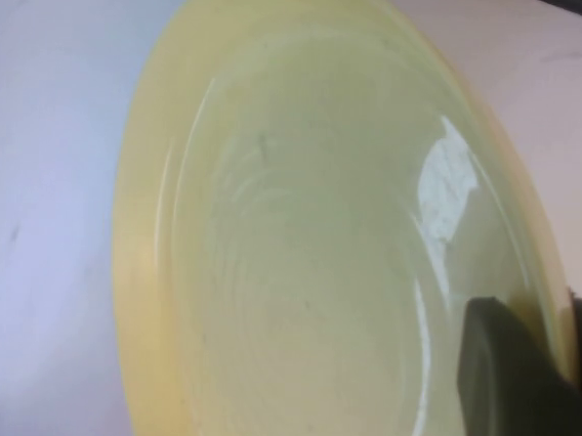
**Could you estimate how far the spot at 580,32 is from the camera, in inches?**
around 10 inches

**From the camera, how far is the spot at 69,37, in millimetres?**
around 438 millimetres

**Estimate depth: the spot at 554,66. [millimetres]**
around 265 millimetres

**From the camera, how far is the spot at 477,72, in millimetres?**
around 280 millimetres

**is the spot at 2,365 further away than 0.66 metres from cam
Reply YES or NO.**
NO

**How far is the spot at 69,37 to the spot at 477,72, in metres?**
around 0.29 metres

